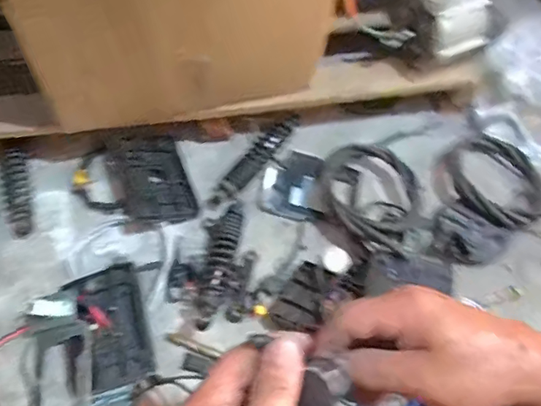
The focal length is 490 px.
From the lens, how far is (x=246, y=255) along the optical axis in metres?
0.829

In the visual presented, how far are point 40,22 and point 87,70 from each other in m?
0.089

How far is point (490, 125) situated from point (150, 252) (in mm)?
689

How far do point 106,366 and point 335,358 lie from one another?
0.500m

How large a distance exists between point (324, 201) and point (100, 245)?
0.390 meters

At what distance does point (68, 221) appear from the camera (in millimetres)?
821

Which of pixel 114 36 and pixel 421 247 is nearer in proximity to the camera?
pixel 114 36

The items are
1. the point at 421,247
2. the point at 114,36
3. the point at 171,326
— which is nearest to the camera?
the point at 114,36

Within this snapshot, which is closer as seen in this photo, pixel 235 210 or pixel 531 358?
pixel 531 358

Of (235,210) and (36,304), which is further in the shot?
(235,210)

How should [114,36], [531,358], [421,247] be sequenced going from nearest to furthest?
1. [531,358]
2. [114,36]
3. [421,247]

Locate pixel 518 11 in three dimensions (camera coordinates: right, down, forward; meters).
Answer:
(0.492, -0.380, 0.991)

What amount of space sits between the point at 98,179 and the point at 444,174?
0.618m

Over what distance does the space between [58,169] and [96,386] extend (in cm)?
38.1

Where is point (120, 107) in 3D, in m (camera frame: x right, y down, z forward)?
(-0.232, -0.148, 0.746)

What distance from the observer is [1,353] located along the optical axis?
71.1 centimetres

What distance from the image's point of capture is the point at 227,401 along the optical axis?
26.6cm

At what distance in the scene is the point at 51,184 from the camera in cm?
84.0

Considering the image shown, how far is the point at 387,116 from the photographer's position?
1000 millimetres

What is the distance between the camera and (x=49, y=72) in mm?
652

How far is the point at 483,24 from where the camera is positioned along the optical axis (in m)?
0.829

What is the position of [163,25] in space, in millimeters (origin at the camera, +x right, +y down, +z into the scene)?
(-146, -243, 662)

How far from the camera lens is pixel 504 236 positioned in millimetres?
846
